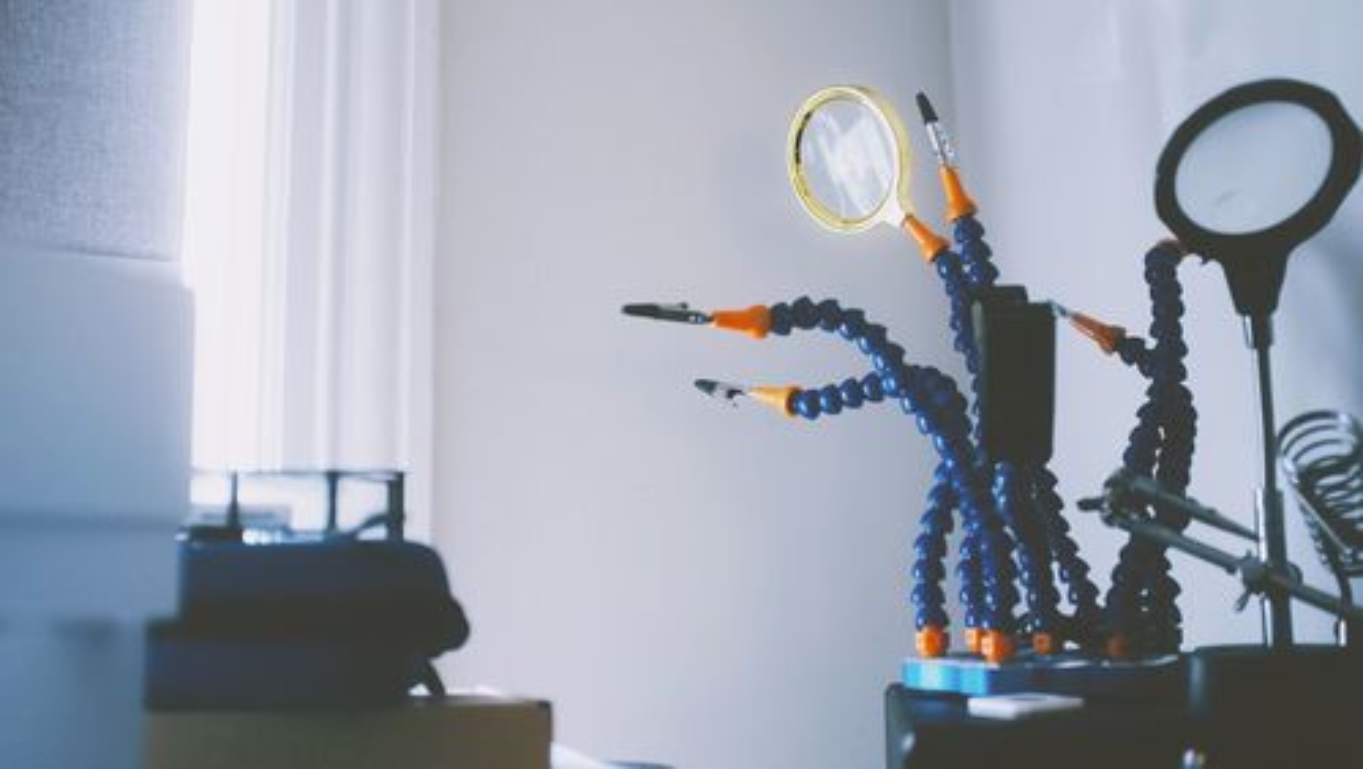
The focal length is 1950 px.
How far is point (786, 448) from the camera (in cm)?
120.7
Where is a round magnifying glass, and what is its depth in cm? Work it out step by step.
Position in the image: (849, 159)
Edges: (830, 88), (868, 227)
Size in pixels = √((868 - 830)² + (227 - 88)²) = 144 px
True size ≈ 7.2 cm
Depth = focal length × true size / size in pixels = 1950 × 7.2 / 144 = 97.5 cm
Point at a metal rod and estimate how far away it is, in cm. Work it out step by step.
Position in the image: (1268, 489)
Edges: (1260, 317), (1279, 647)
Size in pixels = √((1279 - 1260)² + (647 - 317)²) = 331 px
True size ≈ 12.8 cm
Depth = focal length × true size / size in pixels = 1950 × 12.8 / 331 = 75.4 cm
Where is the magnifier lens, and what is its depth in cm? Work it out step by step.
Position in the image: (1255, 167)
Edges: (1184, 205), (1326, 126)
Size in pixels = √((1326 - 1184)² + (205 - 126)²) = 162 px
True size ≈ 6.6 cm
Depth = focal length × true size / size in pixels = 1950 × 6.6 / 162 = 79.4 cm
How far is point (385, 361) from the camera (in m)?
1.113
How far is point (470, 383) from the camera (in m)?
1.145
